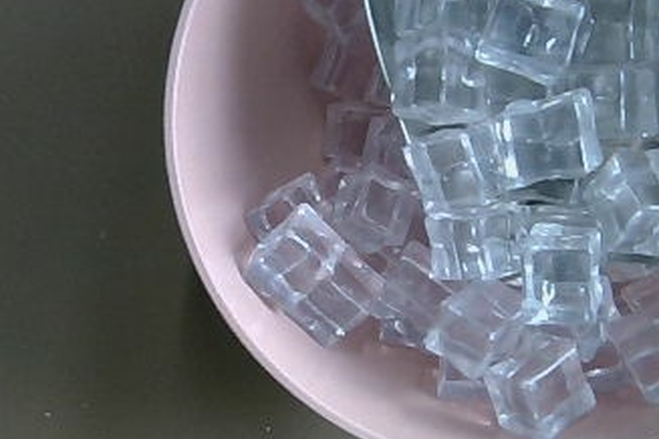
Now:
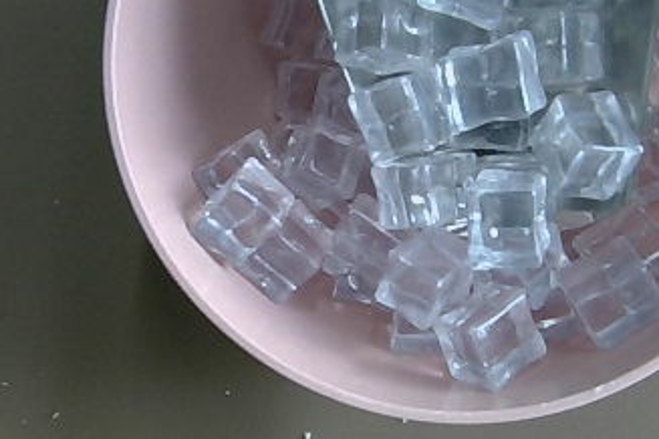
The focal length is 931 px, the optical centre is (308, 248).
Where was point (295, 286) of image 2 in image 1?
[343, 332]
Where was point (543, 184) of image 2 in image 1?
[597, 240]
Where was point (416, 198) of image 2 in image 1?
[468, 248]
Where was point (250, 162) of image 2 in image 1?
[303, 208]
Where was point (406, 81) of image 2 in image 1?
[464, 136]
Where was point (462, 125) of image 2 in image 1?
[518, 180]
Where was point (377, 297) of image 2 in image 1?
[426, 344]
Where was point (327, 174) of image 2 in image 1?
[378, 220]
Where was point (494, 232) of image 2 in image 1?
[547, 286]
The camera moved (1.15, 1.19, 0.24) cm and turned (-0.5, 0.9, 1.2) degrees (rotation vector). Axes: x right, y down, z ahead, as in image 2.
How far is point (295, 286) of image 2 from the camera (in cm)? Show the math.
In image 1: (343, 332)
Lens distortion: small
Without the rotation = (343, 332) rotated by (0.5, -0.9, -1.2) degrees = (330, 323)
Parallax in y = 323 - 286 = 37 px
Pixels from centre = 323 - 248 = 75 px
Depth = (focal length * move down - pixels from centre * move ahead) / parallax = (931 * 1.19 - 75 * 0.24) / 37 = (1107.89 - 18) / 37 = 1089.89 / 37 = 29.5 cm
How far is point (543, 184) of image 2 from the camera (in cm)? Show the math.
In image 1: (597, 240)
Lens distortion: small
Without the rotation = (597, 240) rotated by (0.5, -0.9, -1.2) degrees = (581, 226)
Parallax in y = 226 - 184 = 42 px
Pixels from centre = 226 - 248 = -22 px
Depth = (focal length * move down - pixels from centre * move ahead) / parallax = (931 * 1.19 - (-22) * 0.24) / 42 = (1107.89 - (-5.28)) / 42 = 1113.17 / 42 = 26.5 cm
